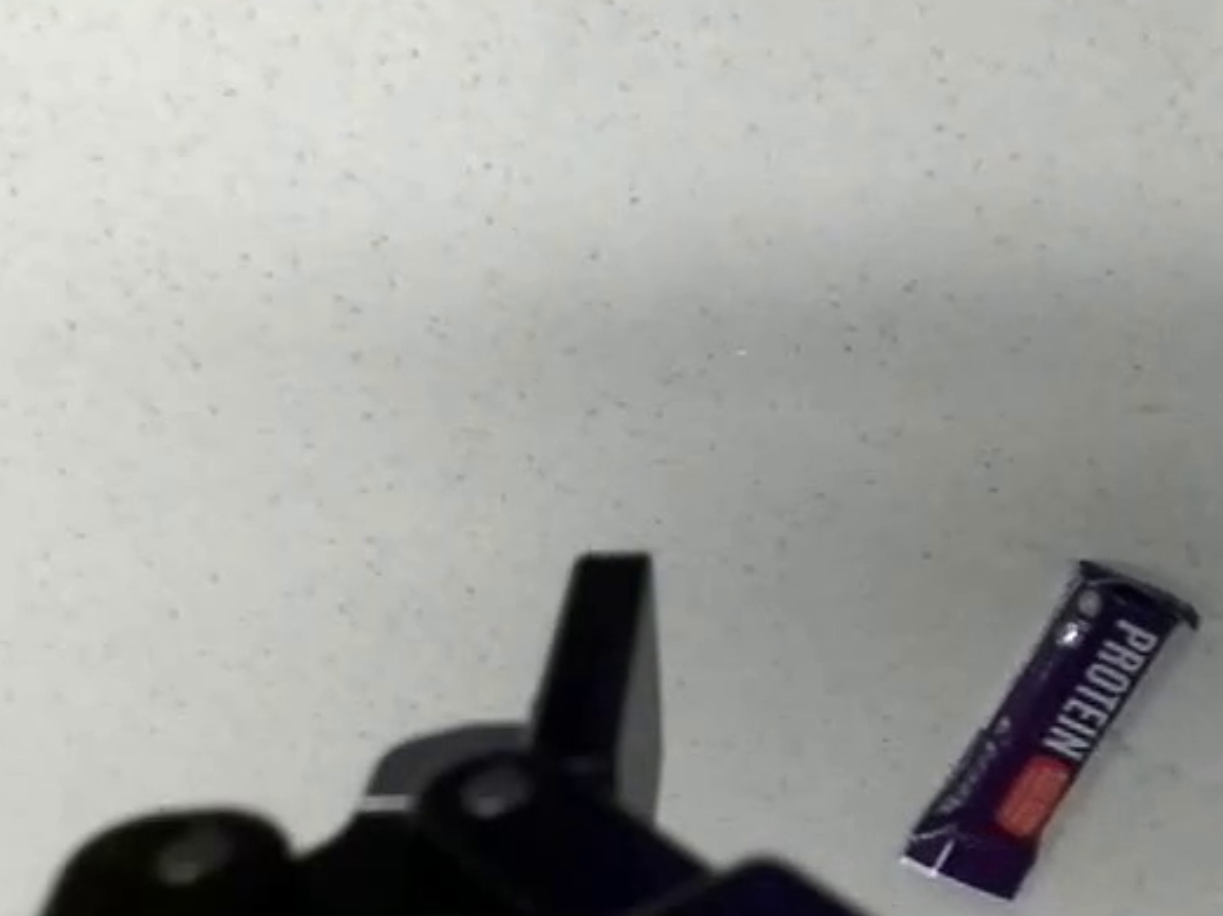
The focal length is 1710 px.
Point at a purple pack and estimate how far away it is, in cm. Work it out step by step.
Pixel: (1052, 738)
Edge pixels: (955, 883), (1144, 583)
Apparent size = sqrt((1144 - 955)^2 + (883 - 583)^2) = 355 px
True size ≈ 13.8 cm
Distance from the camera = focal length * true size / apparent size = 1710 * 13.8 / 355 = 66.5 cm
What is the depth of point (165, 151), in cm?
55.6
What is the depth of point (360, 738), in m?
0.63
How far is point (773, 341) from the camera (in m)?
0.60
